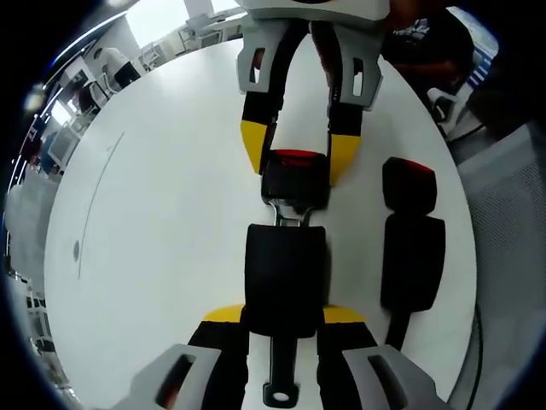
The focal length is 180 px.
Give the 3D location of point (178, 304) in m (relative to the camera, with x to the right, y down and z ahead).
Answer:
(-0.089, 0.076, 0.127)

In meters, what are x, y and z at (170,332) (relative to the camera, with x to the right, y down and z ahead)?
(-0.102, 0.106, 0.118)

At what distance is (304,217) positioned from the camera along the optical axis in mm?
143

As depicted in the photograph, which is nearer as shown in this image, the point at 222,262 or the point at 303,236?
the point at 303,236

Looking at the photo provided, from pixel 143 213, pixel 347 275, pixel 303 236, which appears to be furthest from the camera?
pixel 143 213

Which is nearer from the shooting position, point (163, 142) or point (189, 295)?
point (189, 295)

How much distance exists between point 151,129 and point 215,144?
14.6 cm

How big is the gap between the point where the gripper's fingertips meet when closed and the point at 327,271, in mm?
39

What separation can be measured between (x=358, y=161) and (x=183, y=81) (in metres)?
0.359

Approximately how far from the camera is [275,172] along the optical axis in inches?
5.32

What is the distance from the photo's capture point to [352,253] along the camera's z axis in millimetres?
132

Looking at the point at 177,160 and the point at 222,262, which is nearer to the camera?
the point at 222,262

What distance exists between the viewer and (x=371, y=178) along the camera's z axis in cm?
15.1

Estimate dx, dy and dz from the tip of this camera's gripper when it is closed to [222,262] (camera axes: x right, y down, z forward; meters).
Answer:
(-0.050, -0.022, 0.022)

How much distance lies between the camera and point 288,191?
5.19 inches

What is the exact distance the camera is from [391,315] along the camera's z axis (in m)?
0.113

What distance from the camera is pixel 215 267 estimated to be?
0.136m

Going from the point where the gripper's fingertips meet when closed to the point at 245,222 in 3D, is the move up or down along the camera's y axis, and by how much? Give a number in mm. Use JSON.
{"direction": "up", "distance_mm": 54}

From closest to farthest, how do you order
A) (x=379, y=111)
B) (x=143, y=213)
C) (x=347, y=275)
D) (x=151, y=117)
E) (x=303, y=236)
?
(x=303, y=236) < (x=347, y=275) < (x=143, y=213) < (x=379, y=111) < (x=151, y=117)

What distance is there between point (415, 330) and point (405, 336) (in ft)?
0.038

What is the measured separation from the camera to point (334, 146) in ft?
0.383

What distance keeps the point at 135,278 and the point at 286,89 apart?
0.961ft

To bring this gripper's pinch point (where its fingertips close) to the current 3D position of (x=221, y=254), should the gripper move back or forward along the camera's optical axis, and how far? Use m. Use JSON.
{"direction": "forward", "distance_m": 0.024}

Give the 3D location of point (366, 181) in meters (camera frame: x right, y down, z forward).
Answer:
(0.079, -0.033, 0.151)

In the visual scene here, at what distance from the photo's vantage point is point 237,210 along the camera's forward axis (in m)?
0.150

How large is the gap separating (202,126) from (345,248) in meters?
0.207

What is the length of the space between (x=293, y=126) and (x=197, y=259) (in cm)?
16.1
